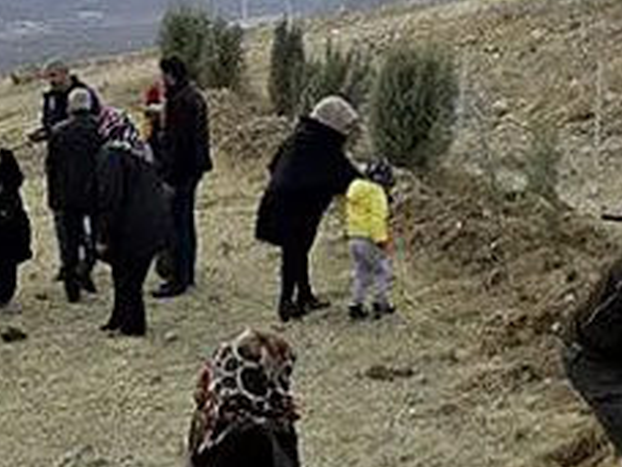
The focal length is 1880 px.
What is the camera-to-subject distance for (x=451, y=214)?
14665mm

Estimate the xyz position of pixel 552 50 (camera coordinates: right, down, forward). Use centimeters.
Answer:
(322, -243, 2496)

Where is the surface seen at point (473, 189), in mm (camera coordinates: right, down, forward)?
(1405, -378, 16273)

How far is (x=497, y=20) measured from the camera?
28.1 metres

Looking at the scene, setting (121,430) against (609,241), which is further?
(609,241)

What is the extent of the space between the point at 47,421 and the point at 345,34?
2369 centimetres

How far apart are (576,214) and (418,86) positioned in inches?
110

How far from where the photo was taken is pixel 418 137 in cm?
1796

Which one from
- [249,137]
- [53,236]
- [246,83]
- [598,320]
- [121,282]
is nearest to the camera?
[598,320]

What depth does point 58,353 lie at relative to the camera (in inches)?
479

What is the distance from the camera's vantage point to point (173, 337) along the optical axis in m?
12.2

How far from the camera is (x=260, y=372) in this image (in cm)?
465

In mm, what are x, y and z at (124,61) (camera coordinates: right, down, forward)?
(-3973, -3657, 40023)

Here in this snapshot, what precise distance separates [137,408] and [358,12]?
102 feet

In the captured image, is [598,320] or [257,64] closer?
[598,320]

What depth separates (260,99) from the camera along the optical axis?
24135mm

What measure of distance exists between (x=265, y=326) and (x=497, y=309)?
1503 mm

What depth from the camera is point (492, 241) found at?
13.6 metres

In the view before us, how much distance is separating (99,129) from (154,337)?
144cm

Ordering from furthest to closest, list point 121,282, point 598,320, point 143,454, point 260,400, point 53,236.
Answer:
point 53,236 → point 121,282 → point 143,454 → point 598,320 → point 260,400

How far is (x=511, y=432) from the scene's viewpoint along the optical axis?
376 inches

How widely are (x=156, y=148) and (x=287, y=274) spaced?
1.57 m

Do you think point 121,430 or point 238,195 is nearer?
point 121,430
